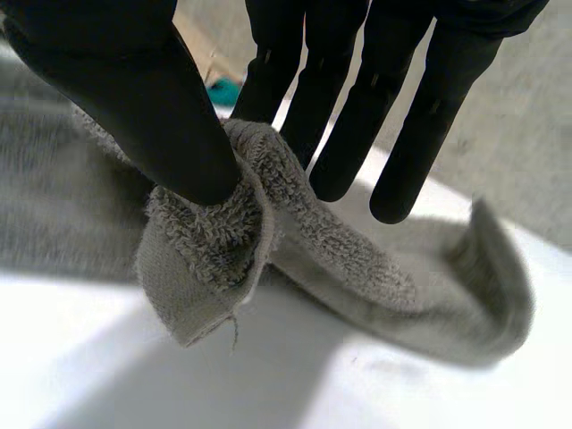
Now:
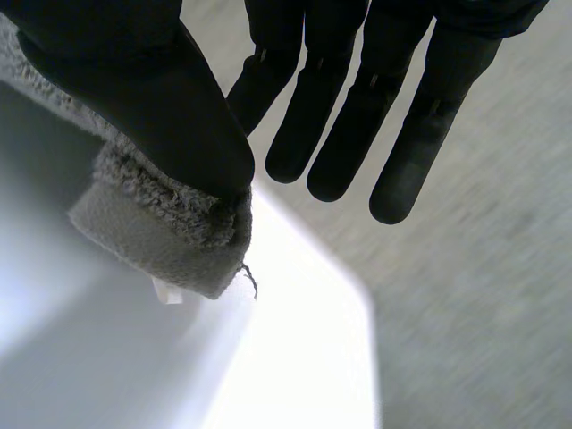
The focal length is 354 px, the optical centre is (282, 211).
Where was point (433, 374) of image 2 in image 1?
out of view
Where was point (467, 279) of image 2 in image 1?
out of view
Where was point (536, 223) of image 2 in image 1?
out of view
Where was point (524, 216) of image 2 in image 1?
out of view
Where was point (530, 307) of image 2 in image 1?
out of view
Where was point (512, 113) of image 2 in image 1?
out of view
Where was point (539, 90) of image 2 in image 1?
out of view
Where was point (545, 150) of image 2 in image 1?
out of view
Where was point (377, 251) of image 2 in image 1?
out of view
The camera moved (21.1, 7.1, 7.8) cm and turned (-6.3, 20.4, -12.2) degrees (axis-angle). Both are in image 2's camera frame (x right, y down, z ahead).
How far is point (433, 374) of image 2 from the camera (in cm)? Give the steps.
Match in image 1: out of view, so can't triangulate
Estimated depth ~ 66.5 cm
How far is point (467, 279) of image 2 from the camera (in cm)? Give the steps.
Match in image 1: out of view, so can't triangulate
Estimated depth ~ 59.5 cm
